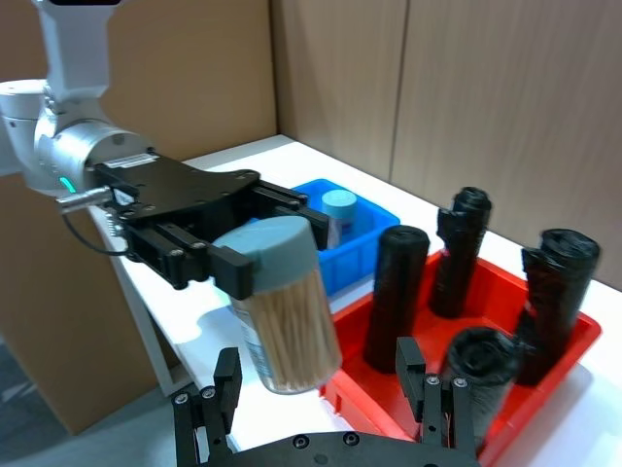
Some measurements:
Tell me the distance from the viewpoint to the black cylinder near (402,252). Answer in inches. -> Estimated at 12.7 in.
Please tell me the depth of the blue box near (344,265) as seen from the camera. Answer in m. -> That's 0.485 m.
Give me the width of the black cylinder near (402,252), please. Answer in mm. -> 39 mm wide.
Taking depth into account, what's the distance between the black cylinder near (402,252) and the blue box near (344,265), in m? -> Approximately 0.169 m.
